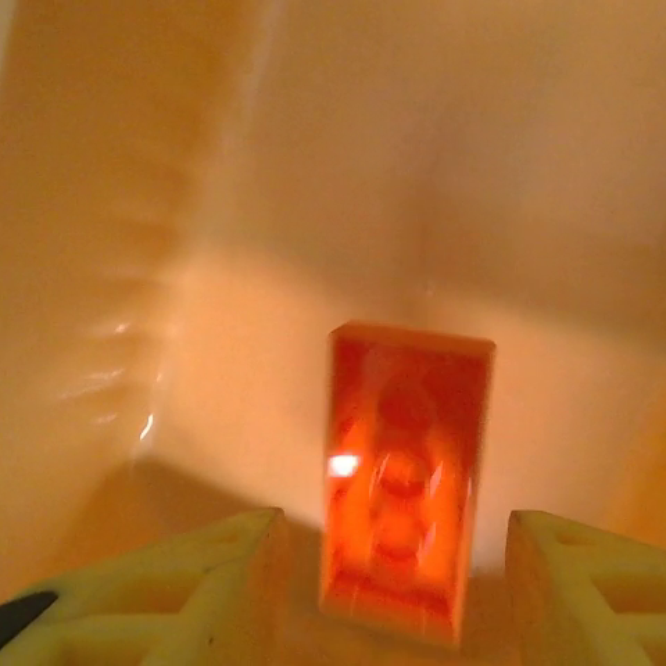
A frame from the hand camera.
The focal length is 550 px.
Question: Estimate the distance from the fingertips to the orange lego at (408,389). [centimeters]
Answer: Around 3.2 centimeters

